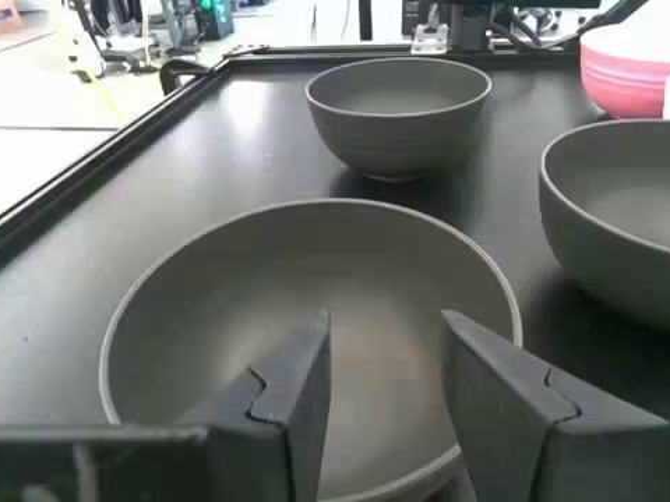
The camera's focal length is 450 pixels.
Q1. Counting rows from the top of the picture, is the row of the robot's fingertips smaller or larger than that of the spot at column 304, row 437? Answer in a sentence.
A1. The row number is smaller for the robot's fingertips.

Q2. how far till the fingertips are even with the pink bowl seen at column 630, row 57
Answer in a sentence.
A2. The along-axis distance from the fingertips to the pink bowl seen at column 630, row 57 works out to 34.2 centimeters.

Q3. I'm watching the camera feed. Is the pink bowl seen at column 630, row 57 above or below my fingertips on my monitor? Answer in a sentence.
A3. The pink bowl seen at column 630, row 57 appears above the fingertips in the picture.

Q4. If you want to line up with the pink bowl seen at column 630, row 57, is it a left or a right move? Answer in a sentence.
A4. The pink bowl seen at column 630, row 57 is positioned to the gripper's right.

